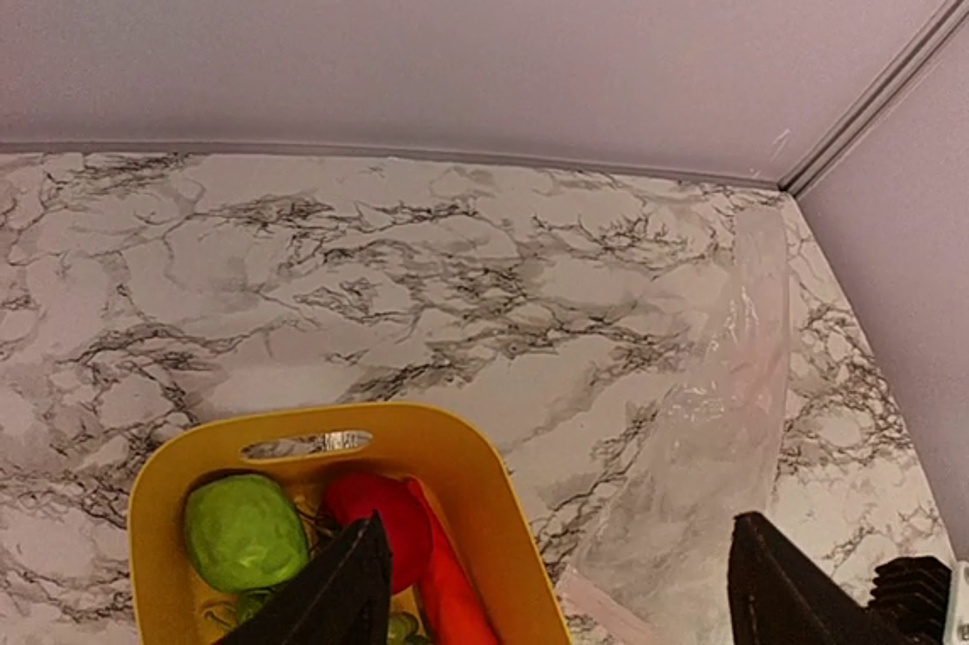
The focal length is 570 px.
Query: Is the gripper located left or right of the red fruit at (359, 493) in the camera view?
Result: right
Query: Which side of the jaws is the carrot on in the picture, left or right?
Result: left
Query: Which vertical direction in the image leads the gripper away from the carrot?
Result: up
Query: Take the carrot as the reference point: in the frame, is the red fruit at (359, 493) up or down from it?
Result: up
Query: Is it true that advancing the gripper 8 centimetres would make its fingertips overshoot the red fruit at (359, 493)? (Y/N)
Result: N
